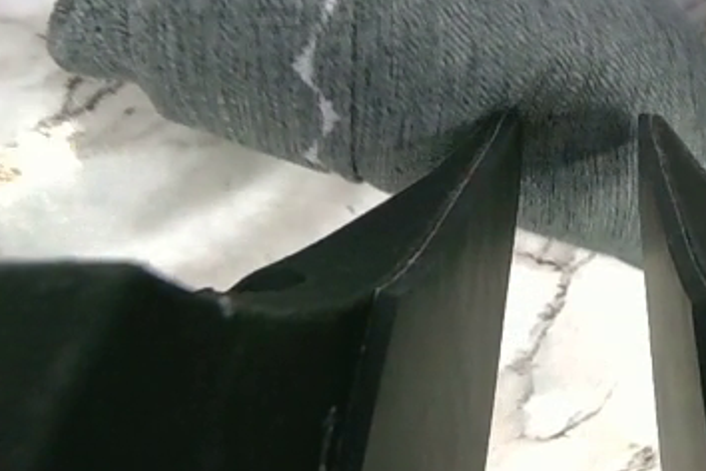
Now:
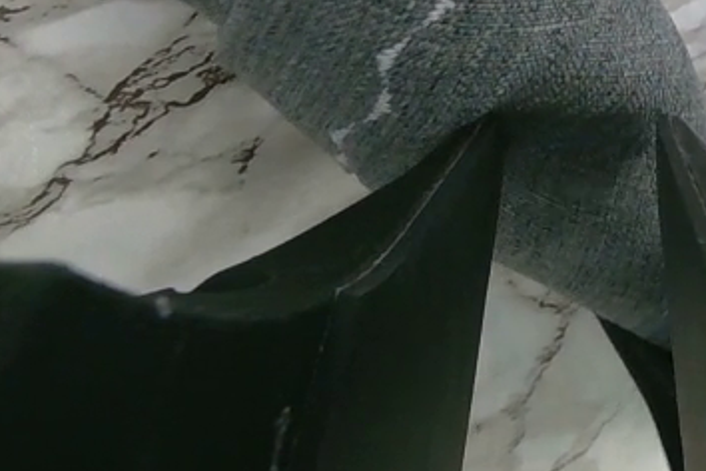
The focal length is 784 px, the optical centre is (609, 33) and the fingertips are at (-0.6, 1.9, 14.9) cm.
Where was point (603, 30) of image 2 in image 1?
out of view
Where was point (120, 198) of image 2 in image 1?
[104, 152]
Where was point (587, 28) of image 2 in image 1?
out of view
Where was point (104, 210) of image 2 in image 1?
[90, 164]
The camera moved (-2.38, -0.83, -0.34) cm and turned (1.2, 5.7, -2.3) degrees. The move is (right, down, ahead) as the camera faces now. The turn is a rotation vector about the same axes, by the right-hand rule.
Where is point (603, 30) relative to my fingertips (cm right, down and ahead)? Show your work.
Match in image 1: out of view, so can't triangulate
Depth ≈ 14.2 cm
Right of the camera = (x − centre x) × depth / focal length = (603 − 609) × 14.2 / 784 = -0.1 cm
Down from the camera = (y − centre y) × depth / focal length = (30 − 33) × 14.2 / 784 = -0.1 cm
From the fingertips = (right, down, depth) − fingertips = (-0.1, -0.1, 14.2) − (-0.6, 1.9, 14.9) = (0.5, -2.0, -0.7) cm
Between the fingers? maybe
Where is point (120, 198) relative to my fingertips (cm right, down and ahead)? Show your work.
Match in image 1: (104, 152)
Lens distortion: small
Corrected for the turn = (104, 152) rotated by (-1.2, -5.7, 2.3) degrees = (-22, 155)
Shift in x = -22 − 120 = -142 px
Pixels from centre = -22 − 609 = -631 px
Depth = (focal length × move right − pixels from centre × move ahead) / shift = (784 × (-2.38) − (-631) × (-0.34)) / (-142) = (-1865.92 − 214.54) / (-142) = -2080.46 / (-142) = 14.7 cm
Right of the camera = (x − centre x) × depth / focal length = (120 − 609) × 14.7 / 784 = -9.2 cm
Down from the camera = (y − centre y) × depth / focal length = (198 − 33) × 14.7 / 784 = 3.1 cm
From the fingertips = (right, down, depth) − fingertips = (-9.2, 3.1, 14.7) − (-0.6, 1.9, 14.9) = (-8.6, 1.2, -0.2) cm
Between the fingers? no
